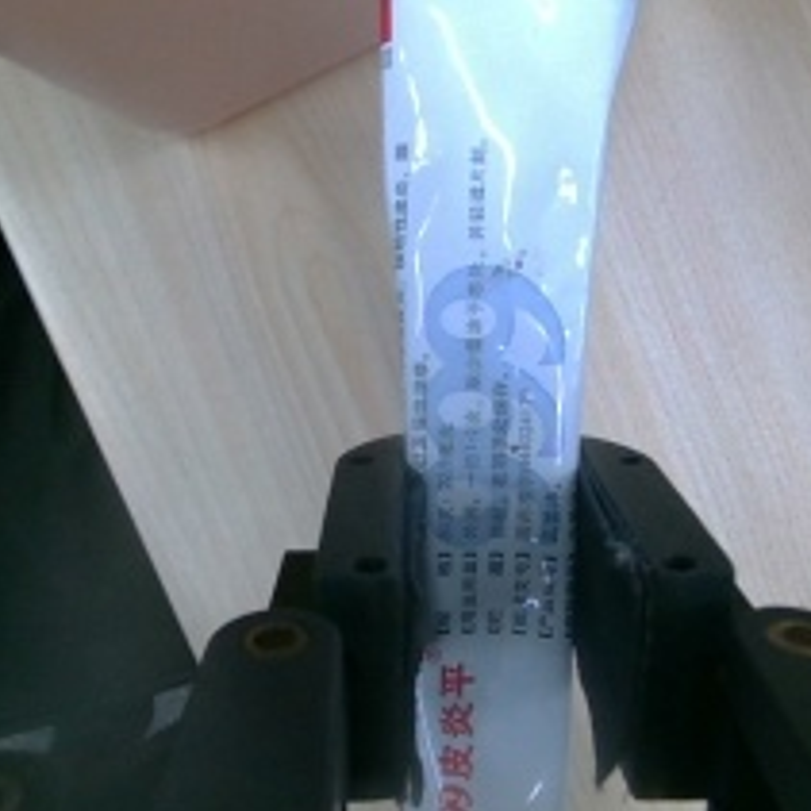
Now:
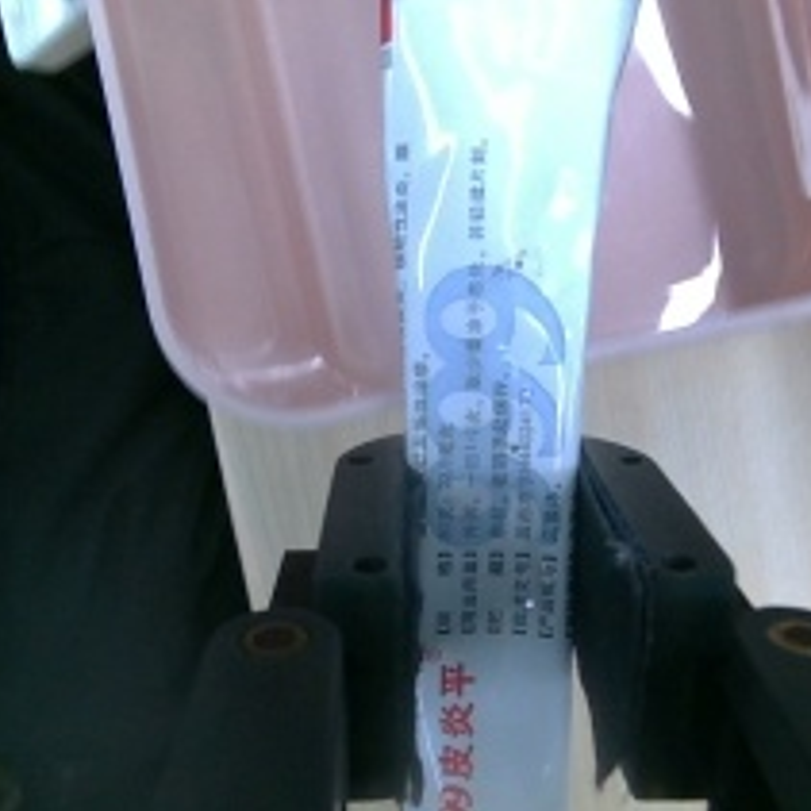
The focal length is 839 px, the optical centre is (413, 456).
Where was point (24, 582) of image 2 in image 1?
out of view
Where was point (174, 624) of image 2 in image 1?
[61, 522]
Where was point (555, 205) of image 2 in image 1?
moved
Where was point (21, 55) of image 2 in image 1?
out of view
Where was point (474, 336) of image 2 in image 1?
moved
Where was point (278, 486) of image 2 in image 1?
[101, 291]
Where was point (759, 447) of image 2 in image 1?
[695, 99]
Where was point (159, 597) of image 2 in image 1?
[35, 493]
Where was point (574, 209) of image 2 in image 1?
moved
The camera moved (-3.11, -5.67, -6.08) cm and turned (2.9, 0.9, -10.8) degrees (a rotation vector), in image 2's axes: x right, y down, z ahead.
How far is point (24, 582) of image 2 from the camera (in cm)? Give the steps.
Same point in image 1: out of view, so can't triangulate
Depth by eye ~ 34.1 cm
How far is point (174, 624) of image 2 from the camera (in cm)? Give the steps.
Same point in image 1: (61, 522)
Lens distortion: small
Corrected for the turn = (61, 522) rotated by (-2.9, -0.9, 10.8) degrees = (34, 496)
Shift in x = 34 - 174 = -140 px
Pixels from centre = 34 - 413 = -379 px
Depth = (focal length * move right - pixels from centre * move ahead) / shift = (839 * (-3.11) - (-379) * (-6.08)) / (-140) = (-2609.29 - 2304.32) / (-140) = -4913.61 / (-140) = 35.1 cm
